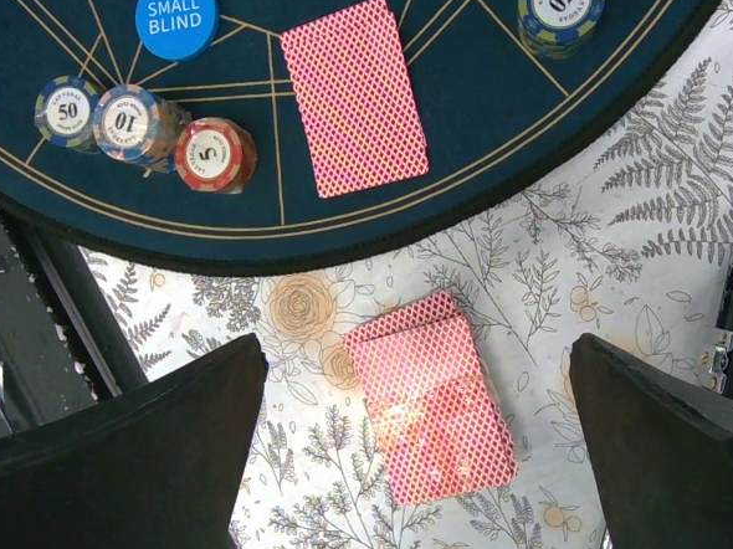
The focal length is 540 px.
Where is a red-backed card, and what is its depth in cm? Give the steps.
Position in the image: (342, 50)
Edges: (333, 13), (376, 185)
Span in the image = √((376 − 333)² + (185 − 13)²) = 177 px
Real span ≈ 9.8 cm
Depth = focal length × real span / span in the image = 540 × 9.8 / 177 = 29.9 cm
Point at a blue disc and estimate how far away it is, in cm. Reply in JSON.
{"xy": [178, 13], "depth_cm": 30.3}
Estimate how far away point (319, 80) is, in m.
0.295
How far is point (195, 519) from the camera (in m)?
0.104
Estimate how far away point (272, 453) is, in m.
0.313
